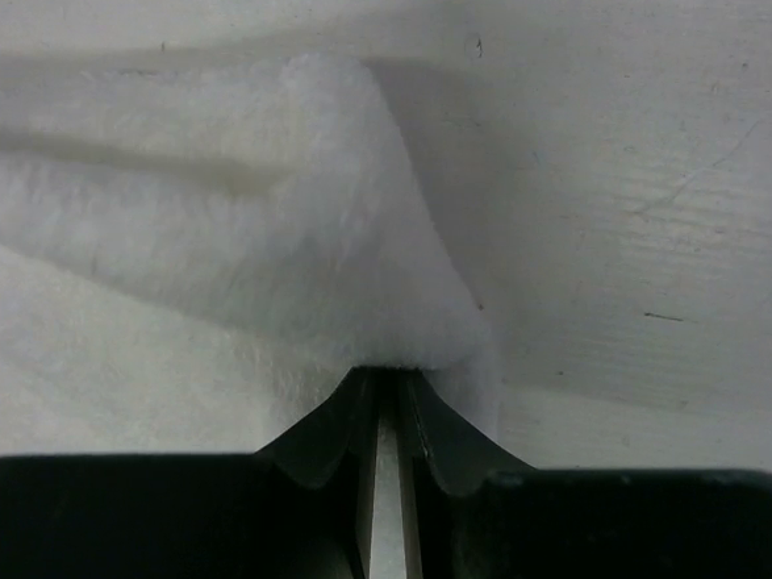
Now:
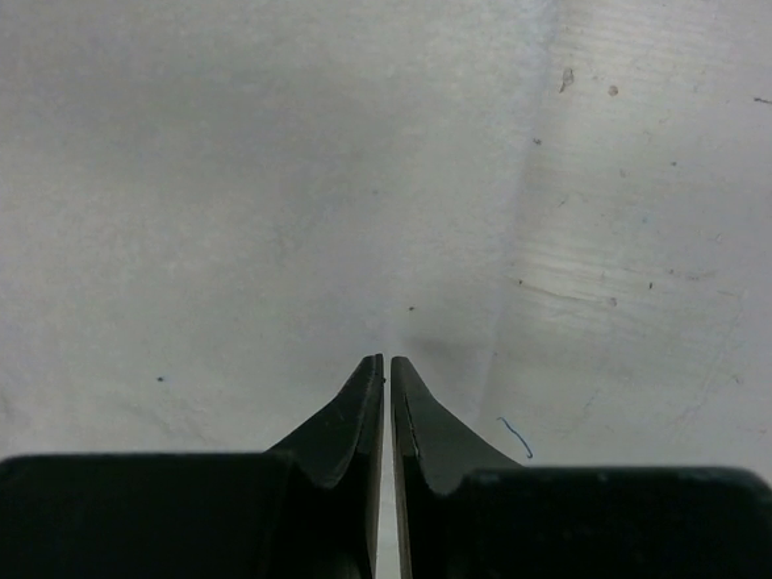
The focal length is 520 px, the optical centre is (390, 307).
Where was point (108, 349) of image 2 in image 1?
hidden
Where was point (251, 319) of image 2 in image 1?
hidden
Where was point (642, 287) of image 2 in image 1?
hidden
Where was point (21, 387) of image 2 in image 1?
hidden
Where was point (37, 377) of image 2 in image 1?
hidden
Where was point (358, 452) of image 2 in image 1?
on the gripper
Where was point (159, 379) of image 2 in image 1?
hidden
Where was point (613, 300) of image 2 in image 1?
hidden
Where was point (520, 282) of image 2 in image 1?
hidden
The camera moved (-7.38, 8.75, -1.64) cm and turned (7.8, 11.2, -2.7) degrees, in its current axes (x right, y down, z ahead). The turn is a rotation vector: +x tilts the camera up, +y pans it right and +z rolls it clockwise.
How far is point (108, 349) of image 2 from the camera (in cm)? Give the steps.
Same point in image 1: hidden, so can't triangulate
Depth: about 21.3 cm
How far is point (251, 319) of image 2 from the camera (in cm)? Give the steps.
Same point in image 1: hidden, so can't triangulate
Depth: about 20.2 cm
